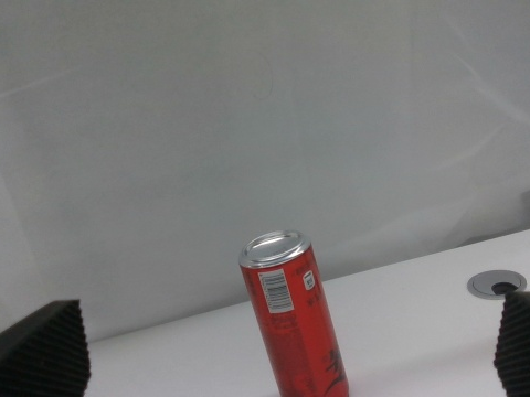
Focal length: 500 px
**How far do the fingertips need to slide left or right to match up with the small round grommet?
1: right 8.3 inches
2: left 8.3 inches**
1

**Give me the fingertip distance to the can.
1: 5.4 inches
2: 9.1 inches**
2

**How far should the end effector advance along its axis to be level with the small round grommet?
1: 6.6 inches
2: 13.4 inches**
2

